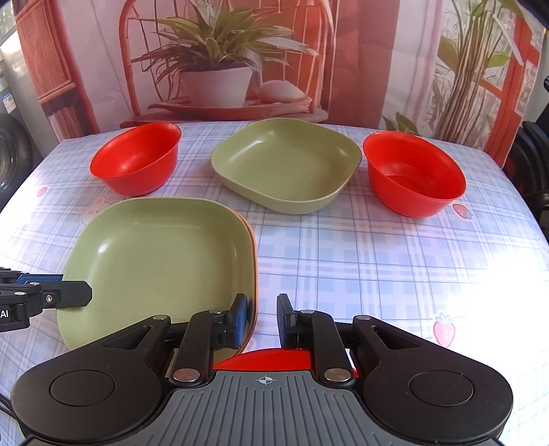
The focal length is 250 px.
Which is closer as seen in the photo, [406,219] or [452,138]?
[406,219]

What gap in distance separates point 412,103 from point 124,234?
1.821ft

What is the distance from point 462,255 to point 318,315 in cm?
22.1

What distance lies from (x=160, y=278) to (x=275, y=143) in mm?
223

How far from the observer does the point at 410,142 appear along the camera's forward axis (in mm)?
255

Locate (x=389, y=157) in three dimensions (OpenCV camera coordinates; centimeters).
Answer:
(15.1, -9.7, 26.9)

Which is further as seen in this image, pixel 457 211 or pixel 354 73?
pixel 354 73

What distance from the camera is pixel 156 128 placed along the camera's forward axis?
296 mm

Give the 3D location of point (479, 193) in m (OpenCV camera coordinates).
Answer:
(0.308, -0.064, 0.264)

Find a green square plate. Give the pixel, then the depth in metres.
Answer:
(161,254), 0.188 metres

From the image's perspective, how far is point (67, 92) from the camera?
414 millimetres

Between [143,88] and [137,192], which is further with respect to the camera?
[143,88]

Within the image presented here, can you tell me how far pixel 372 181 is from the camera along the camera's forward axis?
0.24 meters

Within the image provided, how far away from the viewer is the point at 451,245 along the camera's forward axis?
0.712 ft

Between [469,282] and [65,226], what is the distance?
470 millimetres

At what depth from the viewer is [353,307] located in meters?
0.19

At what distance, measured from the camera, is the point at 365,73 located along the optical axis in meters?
0.39

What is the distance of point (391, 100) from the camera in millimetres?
423
